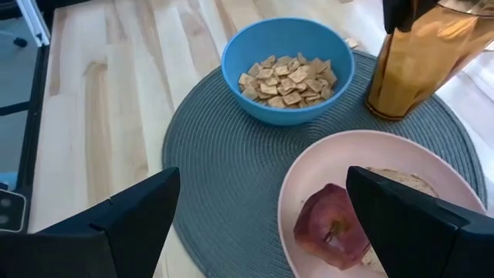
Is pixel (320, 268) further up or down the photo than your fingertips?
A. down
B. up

A. down

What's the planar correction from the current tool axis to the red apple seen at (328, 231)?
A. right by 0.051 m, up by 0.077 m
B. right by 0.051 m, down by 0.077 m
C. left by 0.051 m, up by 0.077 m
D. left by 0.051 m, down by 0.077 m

B. right by 0.051 m, down by 0.077 m

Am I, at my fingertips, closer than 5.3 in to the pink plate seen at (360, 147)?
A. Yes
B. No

B. No

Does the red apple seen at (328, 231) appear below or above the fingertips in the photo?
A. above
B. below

B. below

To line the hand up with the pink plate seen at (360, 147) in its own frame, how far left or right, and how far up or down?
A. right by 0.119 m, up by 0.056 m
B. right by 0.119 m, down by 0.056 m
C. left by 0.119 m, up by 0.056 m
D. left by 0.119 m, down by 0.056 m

B. right by 0.119 m, down by 0.056 m

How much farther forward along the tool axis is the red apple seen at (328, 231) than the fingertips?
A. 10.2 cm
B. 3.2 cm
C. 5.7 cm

C. 5.7 cm

